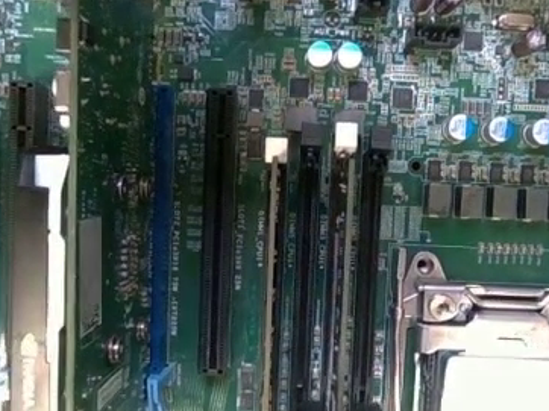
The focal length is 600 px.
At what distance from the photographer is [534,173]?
192mm

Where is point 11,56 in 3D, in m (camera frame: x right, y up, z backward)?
(-0.084, 0.048, -0.196)

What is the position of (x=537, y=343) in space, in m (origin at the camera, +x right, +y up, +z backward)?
(0.085, -0.045, -0.188)

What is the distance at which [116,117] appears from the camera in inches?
5.87

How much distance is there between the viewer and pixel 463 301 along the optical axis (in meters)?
0.190

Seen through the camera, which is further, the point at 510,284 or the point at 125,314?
the point at 510,284

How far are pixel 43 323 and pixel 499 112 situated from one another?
149 millimetres

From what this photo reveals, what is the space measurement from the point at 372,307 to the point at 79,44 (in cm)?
11.9

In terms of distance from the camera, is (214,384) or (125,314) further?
(214,384)

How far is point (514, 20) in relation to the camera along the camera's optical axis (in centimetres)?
19.1

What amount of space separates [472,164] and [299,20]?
7.2 centimetres

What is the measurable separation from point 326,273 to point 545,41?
0.321 ft

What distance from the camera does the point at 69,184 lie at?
0.126 meters

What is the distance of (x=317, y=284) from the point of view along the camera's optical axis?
0.192m

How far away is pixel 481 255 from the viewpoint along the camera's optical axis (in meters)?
0.193

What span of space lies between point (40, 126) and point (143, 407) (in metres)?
0.094

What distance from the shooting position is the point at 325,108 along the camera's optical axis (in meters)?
0.194

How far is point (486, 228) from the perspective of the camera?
0.193 meters

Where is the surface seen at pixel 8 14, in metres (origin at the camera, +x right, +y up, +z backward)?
(-0.085, 0.061, -0.196)

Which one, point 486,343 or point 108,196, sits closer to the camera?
point 108,196
